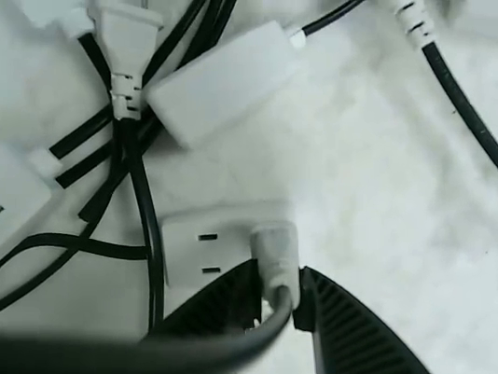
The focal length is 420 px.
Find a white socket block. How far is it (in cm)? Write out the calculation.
Location: (217, 88)
Opposite edges: (163, 123), (289, 40)
Span in the image = √((289 − 163)² + (123 − 40)²) = 151 px
Physical span ≈ 4.8 cm
Distance from the camera = focal length × physical span / span in the image = 420 × 4.8 / 151 = 13.4 cm
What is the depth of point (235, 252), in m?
0.16
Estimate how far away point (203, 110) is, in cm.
13.3
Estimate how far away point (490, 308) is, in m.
0.17
